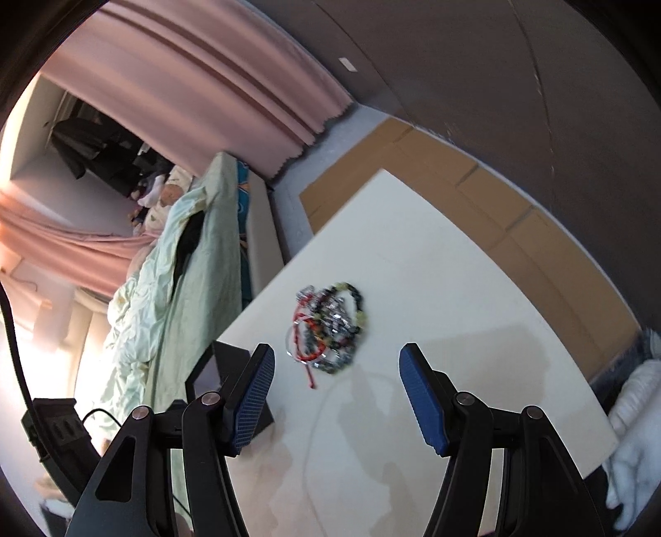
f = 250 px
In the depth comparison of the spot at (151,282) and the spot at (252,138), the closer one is the spot at (151,282).
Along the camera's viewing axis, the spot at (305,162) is 4.8 ft out.
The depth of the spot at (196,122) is 3.7 ft.
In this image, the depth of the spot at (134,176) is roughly 5.3 ft.
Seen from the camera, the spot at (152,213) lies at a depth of 5.0 ft.
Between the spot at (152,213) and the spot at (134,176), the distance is 2.1 ft.
